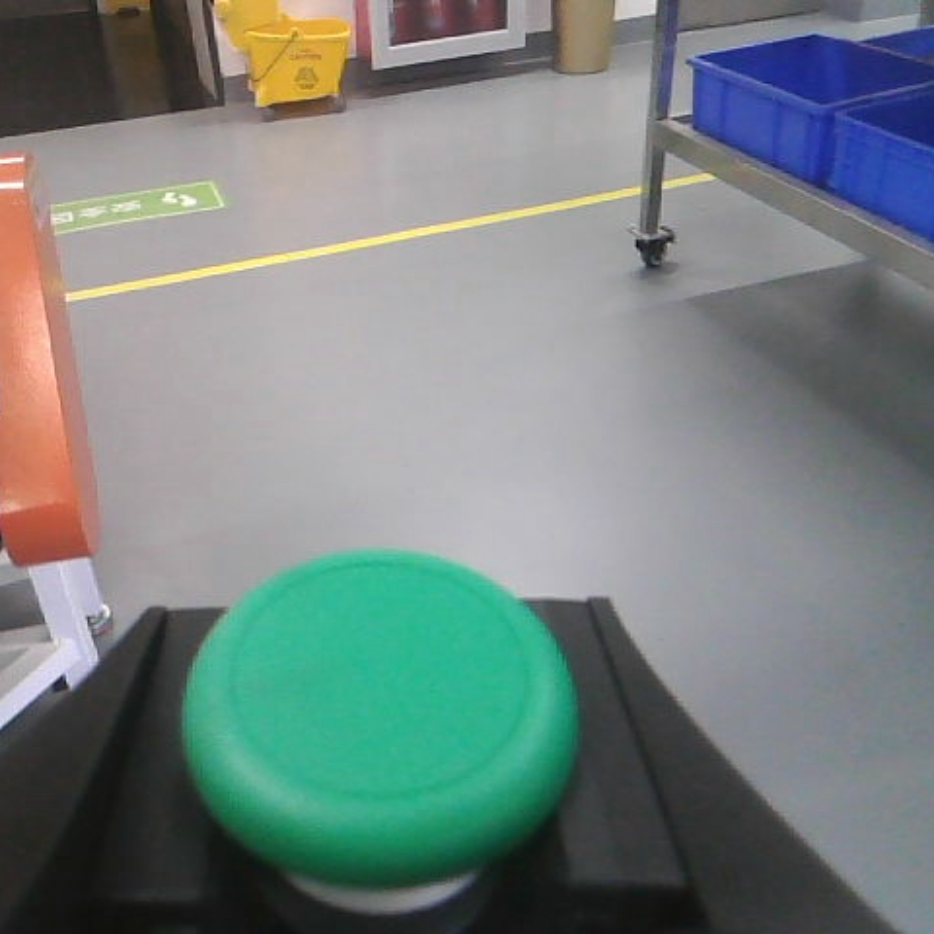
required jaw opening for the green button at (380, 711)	0.033 m
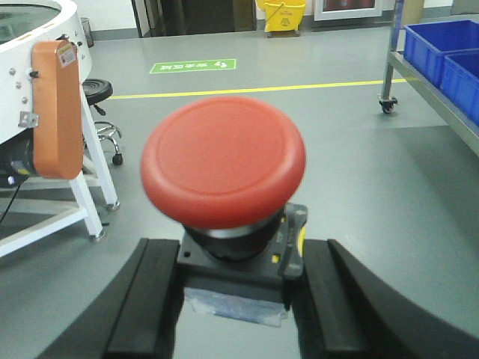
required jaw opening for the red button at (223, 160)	0.039 m
